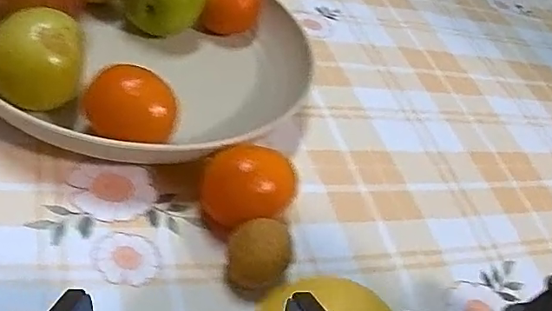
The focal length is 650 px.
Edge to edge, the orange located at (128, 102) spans 1.6 inches.
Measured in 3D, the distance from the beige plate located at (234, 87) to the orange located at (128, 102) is 3.6 inches.
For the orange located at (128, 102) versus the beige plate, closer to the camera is the orange.
